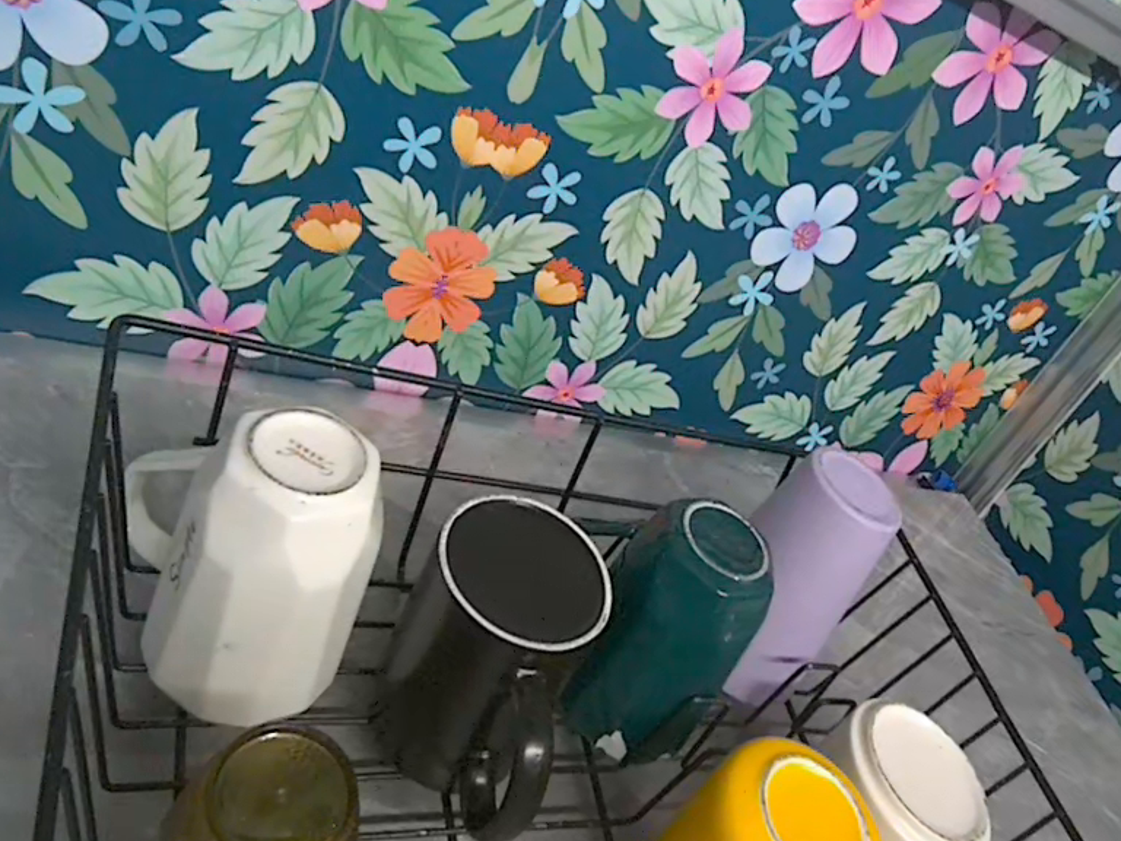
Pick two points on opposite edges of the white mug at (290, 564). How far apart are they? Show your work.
Physical size ≈ 8.7 cm
Opposite edges: (160, 582), (377, 553)
Apparent size = √((377 - 160)² + (582 - 553)²) = 219 px
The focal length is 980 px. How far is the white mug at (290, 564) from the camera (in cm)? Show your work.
Depth = focal length × physical size / apparent size = 980 × 8.7 / 219 = 38.9 cm
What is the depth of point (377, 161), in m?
0.579
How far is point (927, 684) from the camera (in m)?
0.698
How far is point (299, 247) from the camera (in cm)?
59.3
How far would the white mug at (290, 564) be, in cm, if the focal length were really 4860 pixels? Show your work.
Depth = focal length × physical size / apparent size = 4860 × 8.7 / 219 = 193.1 cm
